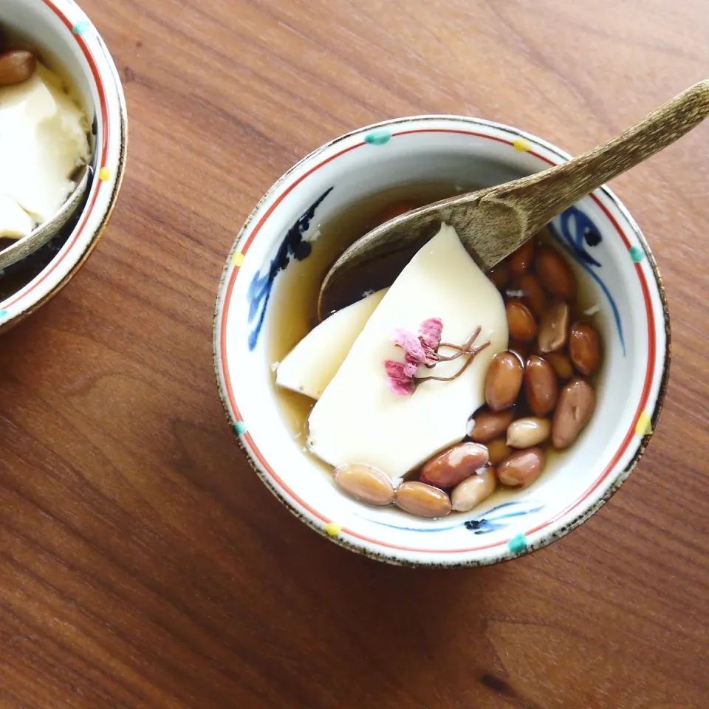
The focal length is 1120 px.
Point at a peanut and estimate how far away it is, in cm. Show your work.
Position in the image: (572, 412)
Edges: (557, 447), (585, 381)
Size in the image = √((585 - 557)² + (447 - 381)²) = 72 px
Real size ≈ 2.0 cm
Distance from the camera = focal length × real size / size in the image = 1120 × 2.0 / 72 = 31.1 cm
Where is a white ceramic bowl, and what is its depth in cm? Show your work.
Position in the image: (583, 245)
Edges: (251, 216), (631, 467)
Size in the image = √((631 - 251)² + (467 - 216)²) = 455 px
Real size ≈ 12.0 cm
Distance from the camera = focal length × real size / size in the image = 1120 × 12.0 / 455 = 29.5 cm
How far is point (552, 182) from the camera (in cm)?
28.7
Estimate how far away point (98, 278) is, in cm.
33.6
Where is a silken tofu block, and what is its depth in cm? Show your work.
Position in the image: (432, 404)
Edges: (339, 466), (474, 262)
Size in the image = √((474 - 339)² + (466 - 262)²) = 245 px
Real size ≈ 6.9 cm
Distance from the camera = focal length × real size / size in the image = 1120 × 6.9 / 245 = 31.5 cm
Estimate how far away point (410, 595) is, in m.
0.329
